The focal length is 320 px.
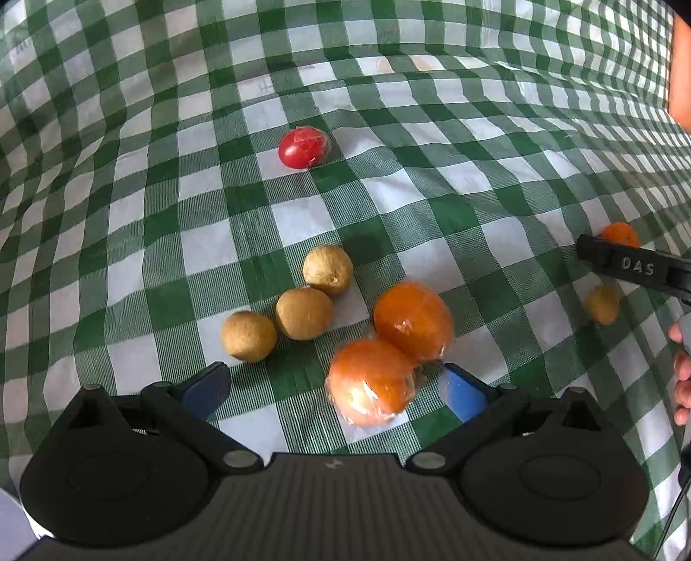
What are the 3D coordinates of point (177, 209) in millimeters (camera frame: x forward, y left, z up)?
(193, 107, 53)

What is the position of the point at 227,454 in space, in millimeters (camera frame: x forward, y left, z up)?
(61, 24, -37)

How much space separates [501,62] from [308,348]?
15.94 inches

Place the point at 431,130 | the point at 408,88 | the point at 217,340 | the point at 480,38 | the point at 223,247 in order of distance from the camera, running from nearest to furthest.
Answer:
the point at 217,340, the point at 223,247, the point at 431,130, the point at 408,88, the point at 480,38

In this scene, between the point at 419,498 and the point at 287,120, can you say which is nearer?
the point at 419,498

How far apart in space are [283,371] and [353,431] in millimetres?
45

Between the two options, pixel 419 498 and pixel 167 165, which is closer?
pixel 419 498

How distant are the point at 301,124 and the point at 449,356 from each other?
0.199 m

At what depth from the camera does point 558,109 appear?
0.272 metres

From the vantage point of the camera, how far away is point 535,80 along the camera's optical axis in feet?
0.904

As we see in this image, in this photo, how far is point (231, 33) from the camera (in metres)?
0.232

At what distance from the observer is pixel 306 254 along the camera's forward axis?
18.0cm

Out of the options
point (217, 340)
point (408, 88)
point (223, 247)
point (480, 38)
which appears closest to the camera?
point (217, 340)

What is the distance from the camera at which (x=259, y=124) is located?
0.754 ft

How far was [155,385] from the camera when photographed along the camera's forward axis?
0.091 m

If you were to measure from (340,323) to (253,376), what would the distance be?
0.052 m

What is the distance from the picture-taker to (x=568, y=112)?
0.895ft

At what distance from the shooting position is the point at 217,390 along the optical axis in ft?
0.394

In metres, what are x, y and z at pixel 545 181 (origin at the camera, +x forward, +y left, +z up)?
(0.211, -0.170, 0.087)

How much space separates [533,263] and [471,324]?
0.218 ft

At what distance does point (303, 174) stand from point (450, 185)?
0.100m

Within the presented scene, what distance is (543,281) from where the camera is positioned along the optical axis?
174mm

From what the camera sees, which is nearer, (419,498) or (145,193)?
(419,498)
